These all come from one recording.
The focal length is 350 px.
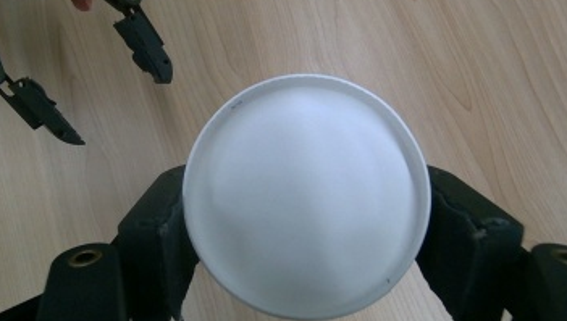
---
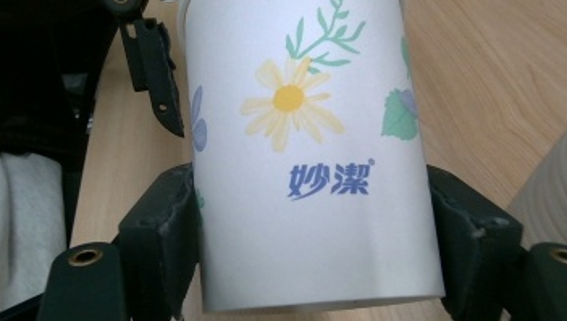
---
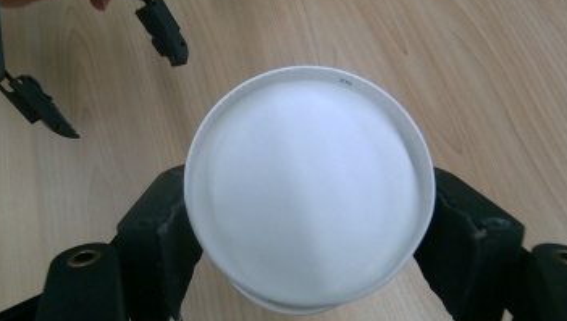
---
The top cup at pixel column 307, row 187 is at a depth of 0.079 meters.
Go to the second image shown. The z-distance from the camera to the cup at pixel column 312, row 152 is 0.073 meters.
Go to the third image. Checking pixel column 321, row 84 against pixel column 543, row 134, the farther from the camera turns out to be pixel column 543, row 134.
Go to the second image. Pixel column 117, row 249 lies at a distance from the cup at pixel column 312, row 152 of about 0.043 meters.
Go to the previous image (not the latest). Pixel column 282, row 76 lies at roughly 0.077 meters from the camera.
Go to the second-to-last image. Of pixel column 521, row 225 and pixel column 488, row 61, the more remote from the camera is pixel column 488, row 61.
